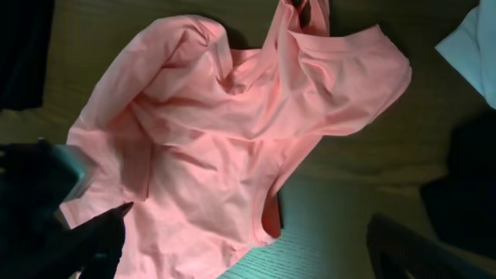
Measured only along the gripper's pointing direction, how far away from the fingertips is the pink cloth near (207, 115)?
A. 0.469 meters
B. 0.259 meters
B
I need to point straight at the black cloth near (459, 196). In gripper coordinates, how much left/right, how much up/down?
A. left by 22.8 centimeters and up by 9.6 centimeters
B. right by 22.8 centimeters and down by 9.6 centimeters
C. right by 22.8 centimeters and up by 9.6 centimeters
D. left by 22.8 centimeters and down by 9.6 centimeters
B
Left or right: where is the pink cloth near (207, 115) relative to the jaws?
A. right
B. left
B
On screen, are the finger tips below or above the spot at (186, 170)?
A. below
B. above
A
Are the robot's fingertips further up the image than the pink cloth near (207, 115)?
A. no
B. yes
A
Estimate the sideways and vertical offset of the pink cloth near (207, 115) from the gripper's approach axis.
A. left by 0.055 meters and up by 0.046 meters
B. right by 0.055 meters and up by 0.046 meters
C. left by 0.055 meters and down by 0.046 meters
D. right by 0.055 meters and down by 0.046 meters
C
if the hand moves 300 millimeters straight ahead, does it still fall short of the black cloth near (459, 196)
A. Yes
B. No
B
